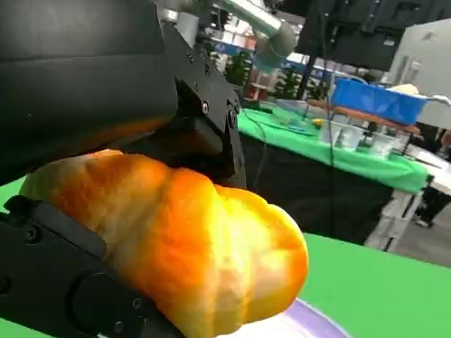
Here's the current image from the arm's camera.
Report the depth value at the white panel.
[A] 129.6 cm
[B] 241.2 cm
A
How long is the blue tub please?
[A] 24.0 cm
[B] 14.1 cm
A
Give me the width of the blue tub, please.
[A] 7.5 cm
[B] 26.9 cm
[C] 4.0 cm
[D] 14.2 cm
A
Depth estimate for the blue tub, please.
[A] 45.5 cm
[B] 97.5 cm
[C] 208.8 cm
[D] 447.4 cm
B
